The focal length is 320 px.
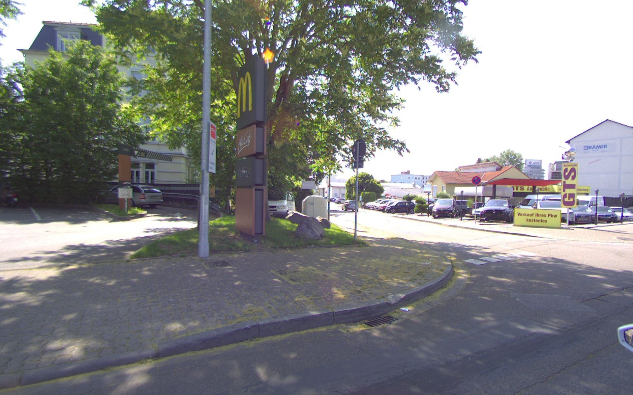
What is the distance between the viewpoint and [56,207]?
16840 mm

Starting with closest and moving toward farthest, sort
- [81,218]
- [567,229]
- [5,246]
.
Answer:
1. [5,246]
2. [81,218]
3. [567,229]

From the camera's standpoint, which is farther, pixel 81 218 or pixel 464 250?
pixel 81 218

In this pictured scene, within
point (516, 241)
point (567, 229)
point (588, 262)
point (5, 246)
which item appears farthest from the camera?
point (567, 229)

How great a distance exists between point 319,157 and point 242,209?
6.57 metres

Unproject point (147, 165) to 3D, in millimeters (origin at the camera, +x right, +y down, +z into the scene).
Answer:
(-17534, -3424, 33213)

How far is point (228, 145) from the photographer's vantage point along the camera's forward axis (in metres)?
18.0

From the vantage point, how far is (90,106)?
17788 mm

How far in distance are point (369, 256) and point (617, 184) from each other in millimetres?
67523

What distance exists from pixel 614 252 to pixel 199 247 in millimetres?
12119

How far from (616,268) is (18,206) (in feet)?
79.9

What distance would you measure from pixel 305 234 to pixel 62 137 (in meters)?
16.0

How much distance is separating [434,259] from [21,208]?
19188 millimetres

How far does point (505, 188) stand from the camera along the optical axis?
45652 millimetres

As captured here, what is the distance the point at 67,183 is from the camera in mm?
18869

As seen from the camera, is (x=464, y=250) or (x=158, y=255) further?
(x=464, y=250)

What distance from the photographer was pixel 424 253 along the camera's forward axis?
8.08 meters

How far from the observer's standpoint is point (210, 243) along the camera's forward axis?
733 cm

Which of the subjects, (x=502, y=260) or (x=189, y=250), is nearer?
(x=189, y=250)

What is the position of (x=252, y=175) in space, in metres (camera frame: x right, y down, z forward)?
(-1.59, -0.56, 7.70)

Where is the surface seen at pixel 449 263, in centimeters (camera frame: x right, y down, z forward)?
(305, 144, 757)

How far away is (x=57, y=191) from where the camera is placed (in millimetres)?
18636

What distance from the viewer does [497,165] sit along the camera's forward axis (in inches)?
2340
